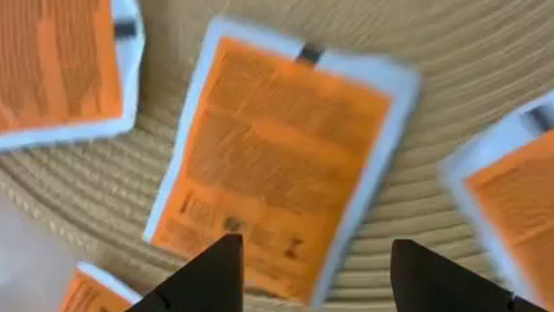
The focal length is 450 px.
Tell me the distance between the surface at <200, 188> and the surface at <374, 239>. No need to be exact. Write numbers in words.

six centimetres

how far is the surface at <333, 105> from the surface at <251, 81> in real life
No need to be exact. Write numbers in words.

three centimetres

Distance of the surface at <251, 81> from the lens? No need to be exact. Write numbers in words.

fourteen centimetres

Find the depth of the surface at <377, 249>. No need to be exact. Write numbers in words.

fourteen centimetres

what depth is the surface at <374, 239> at
No need to be exact. Write numbers in words.

fourteen centimetres

Estimate, in the real 3D scene, the distance from the surface at <60, 76> to the surface at <377, 249>. No need to be exact. Write numbers in words.

twelve centimetres

is the surface at <60, 76> further away than 35 centimetres from cam
Answer yes or no.

no

